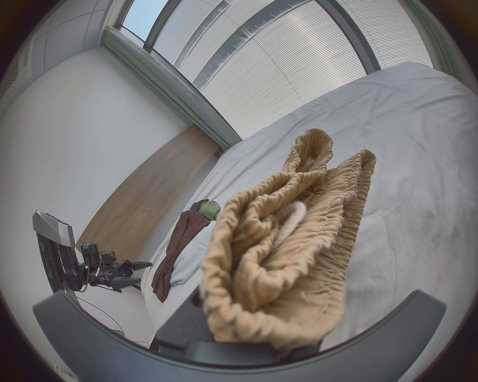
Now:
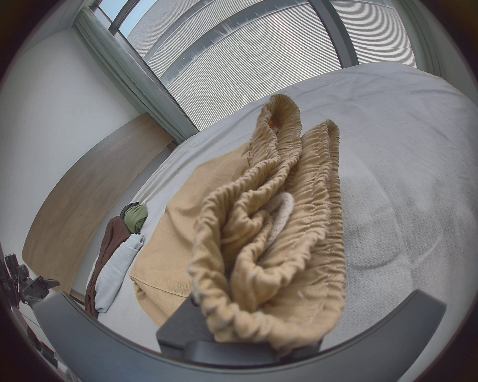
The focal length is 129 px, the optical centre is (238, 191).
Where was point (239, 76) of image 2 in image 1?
[275, 88]
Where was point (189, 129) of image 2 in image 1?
[233, 137]
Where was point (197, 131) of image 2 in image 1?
[241, 139]
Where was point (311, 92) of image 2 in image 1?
[341, 110]
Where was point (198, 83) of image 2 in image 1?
[239, 96]
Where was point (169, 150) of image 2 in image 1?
[215, 156]
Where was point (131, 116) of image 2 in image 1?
[181, 127]
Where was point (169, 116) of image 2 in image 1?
[215, 126]
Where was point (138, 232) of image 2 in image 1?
[215, 220]
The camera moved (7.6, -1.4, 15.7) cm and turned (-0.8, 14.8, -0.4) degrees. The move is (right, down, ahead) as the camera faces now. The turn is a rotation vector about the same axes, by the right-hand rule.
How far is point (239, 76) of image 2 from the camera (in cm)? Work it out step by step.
Match in image 1: (275, 88)
Lens distortion: too large to triangulate
Depth by eye ≈ 74.8 cm
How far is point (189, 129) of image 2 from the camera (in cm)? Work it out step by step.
Match in image 1: (233, 137)
Lens distortion: too large to triangulate
Depth by eye ≈ 105.7 cm
